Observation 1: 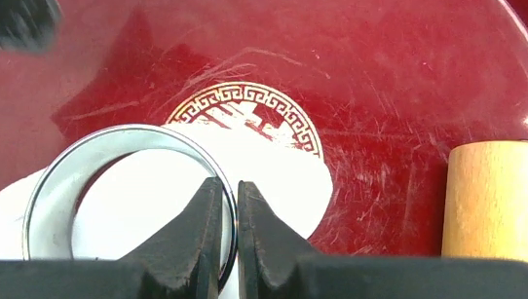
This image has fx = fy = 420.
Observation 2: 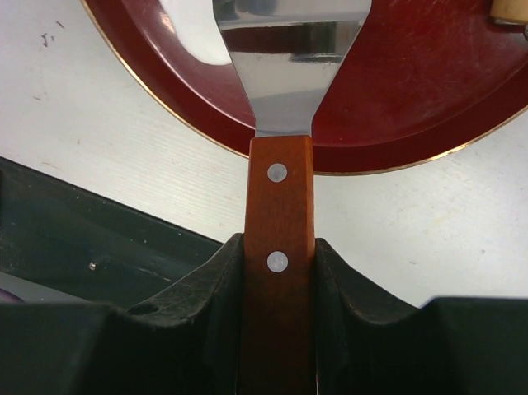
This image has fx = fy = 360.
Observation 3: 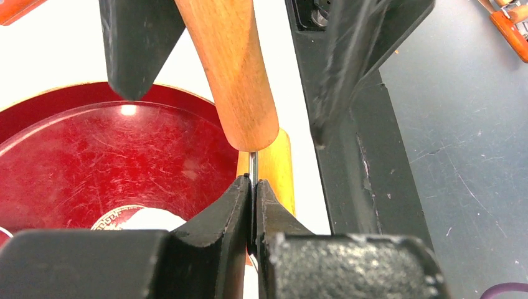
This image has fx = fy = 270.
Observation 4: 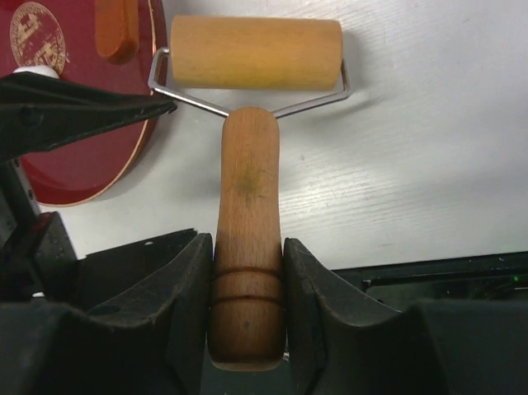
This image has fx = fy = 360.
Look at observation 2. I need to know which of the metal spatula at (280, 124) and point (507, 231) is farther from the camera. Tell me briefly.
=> Probably point (507, 231).
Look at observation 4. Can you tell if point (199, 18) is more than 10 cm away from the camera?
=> Yep
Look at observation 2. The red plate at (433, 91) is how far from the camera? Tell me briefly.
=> Looks like 22.2 cm.
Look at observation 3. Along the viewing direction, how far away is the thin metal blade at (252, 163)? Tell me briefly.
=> 14.0 cm or so.
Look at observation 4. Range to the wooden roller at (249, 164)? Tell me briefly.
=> Approximately 15.5 cm.
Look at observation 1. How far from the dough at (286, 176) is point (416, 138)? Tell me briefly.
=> That's roughly 5.7 cm.
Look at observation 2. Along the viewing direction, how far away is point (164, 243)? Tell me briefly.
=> Somewhere near 32.5 cm.
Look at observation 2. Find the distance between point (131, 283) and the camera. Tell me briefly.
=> The camera is 35.5 cm from point (131, 283).
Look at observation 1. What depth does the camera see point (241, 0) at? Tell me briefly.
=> 18.9 cm.
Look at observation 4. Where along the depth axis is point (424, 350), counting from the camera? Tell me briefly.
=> The depth is 3.8 cm.
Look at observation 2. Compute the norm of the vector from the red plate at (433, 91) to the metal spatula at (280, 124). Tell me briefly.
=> Approximately 13.2 cm.
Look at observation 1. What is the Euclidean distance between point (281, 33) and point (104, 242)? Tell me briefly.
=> Somewhere around 11.5 cm.
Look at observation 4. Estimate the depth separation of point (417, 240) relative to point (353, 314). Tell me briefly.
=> Roughly 18.7 cm farther from the camera.
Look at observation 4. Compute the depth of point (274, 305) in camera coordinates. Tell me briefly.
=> Approximately 12.5 cm.
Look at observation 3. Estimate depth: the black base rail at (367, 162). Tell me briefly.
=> It's 33.9 cm away.
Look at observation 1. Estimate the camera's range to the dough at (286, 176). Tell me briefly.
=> It's about 17.4 cm away.
